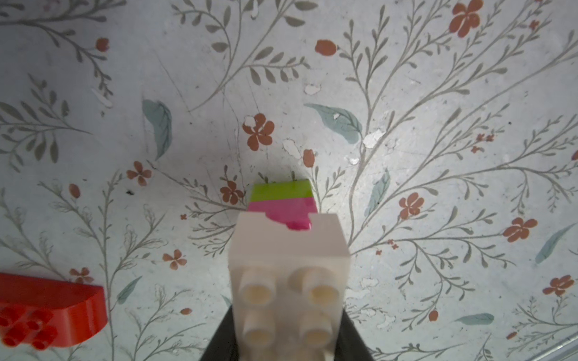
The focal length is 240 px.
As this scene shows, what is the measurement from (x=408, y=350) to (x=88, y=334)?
0.748 ft

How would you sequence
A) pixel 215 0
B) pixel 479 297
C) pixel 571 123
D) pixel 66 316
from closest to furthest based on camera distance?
pixel 215 0 → pixel 571 123 → pixel 66 316 → pixel 479 297

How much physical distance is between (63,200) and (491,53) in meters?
0.227

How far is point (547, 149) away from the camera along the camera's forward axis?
0.126 m

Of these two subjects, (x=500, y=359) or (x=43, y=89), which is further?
(x=500, y=359)

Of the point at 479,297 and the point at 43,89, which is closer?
the point at 43,89

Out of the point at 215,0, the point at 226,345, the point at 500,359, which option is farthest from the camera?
the point at 500,359

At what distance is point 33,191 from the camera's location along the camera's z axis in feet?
0.420

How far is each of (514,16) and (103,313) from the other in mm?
274

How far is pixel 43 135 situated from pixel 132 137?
4.3cm

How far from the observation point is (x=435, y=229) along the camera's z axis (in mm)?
144

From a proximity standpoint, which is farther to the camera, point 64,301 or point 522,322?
point 522,322

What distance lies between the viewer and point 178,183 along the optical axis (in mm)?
127

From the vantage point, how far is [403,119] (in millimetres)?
118

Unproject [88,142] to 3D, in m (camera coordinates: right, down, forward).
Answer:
(-0.099, -0.017, 0.119)

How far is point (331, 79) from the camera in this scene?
0.110 metres

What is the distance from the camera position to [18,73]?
10.7 cm

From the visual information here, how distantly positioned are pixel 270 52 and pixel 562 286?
0.239 m

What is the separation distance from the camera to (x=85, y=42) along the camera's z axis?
0.103 meters

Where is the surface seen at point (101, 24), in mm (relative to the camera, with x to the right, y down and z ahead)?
(-79, -62, 101)

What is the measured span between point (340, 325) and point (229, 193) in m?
0.082

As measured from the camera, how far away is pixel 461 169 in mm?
130

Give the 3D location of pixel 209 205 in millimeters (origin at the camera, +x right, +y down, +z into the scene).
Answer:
(-44, 13, 132)
